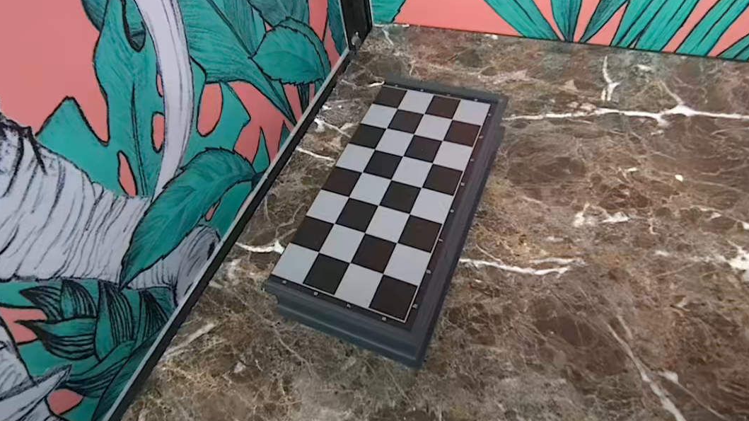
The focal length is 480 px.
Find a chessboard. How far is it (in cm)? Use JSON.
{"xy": [361, 277], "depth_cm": 35.1}
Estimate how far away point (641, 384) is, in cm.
31.6
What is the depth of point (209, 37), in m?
0.421
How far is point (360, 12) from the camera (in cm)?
64.7
